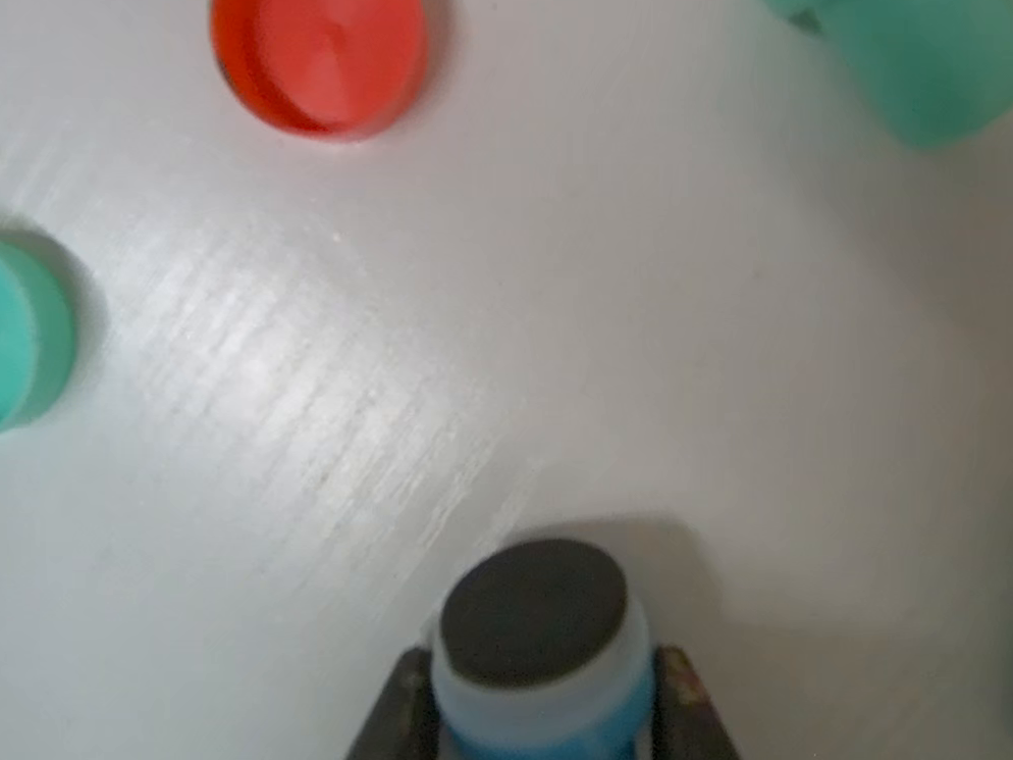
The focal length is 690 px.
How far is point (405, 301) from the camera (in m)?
0.098
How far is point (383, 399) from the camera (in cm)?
9.9
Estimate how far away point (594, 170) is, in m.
0.097
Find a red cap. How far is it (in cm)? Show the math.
Pixel: (315, 2)
Opposite edges: (211, 22), (424, 22)
Apparent size = 424 − 211 = 213 px
Actual size ≈ 2.7 cm
Distance = focal length × actual size ÷ apparent size = 690 × 2.7 ÷ 213 = 8.7 cm
